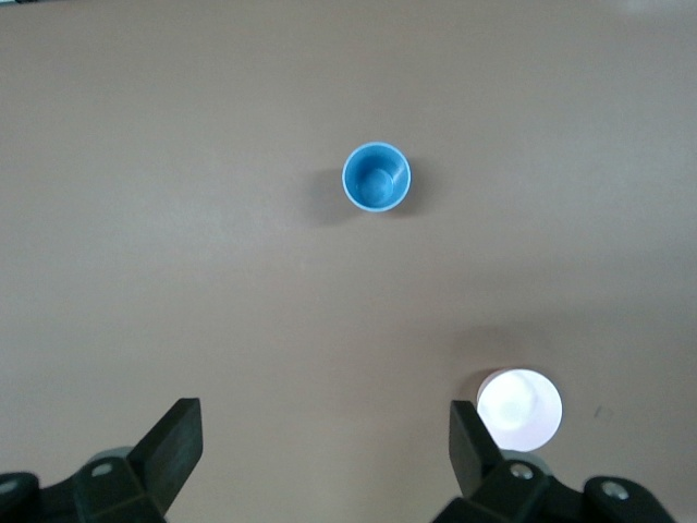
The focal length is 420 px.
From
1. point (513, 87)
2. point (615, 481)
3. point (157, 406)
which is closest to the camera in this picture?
point (615, 481)

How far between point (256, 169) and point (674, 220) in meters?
0.609

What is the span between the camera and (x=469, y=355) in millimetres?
627

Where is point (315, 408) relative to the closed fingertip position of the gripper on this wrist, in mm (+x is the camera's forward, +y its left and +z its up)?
(474, 45, -152)

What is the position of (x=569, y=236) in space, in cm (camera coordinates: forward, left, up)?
(61.0, -31.5, 4.2)

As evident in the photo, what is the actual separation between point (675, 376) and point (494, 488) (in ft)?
2.285

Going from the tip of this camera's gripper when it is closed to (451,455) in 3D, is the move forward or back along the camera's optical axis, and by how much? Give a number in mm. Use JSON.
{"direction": "back", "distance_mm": 18}

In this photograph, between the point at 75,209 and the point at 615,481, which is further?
the point at 75,209

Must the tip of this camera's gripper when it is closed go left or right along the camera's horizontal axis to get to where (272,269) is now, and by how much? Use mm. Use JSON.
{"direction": "left", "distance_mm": 106}

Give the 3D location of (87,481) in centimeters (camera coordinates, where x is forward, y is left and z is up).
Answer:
(10.0, 6.3, -5.1)

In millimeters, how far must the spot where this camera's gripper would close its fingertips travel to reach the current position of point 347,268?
461

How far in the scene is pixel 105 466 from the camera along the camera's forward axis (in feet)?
0.343

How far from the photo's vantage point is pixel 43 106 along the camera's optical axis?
61.3 cm

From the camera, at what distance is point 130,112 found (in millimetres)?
611

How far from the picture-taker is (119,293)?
632 mm

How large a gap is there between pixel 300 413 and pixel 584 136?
580 millimetres

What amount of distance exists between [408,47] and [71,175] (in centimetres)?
52.8

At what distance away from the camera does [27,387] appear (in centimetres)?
64.7

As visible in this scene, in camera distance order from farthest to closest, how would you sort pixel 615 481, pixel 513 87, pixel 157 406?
pixel 157 406
pixel 513 87
pixel 615 481

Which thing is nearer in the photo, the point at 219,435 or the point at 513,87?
the point at 513,87

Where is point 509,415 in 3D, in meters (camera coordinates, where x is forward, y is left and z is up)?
(0.624, -0.234, -0.222)

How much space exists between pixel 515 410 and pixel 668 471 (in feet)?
0.826

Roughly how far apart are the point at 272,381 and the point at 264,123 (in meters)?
0.381

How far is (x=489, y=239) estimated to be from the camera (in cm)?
61.3

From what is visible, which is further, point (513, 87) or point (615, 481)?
point (513, 87)

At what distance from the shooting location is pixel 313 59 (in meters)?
0.599

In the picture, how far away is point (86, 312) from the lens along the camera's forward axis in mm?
635
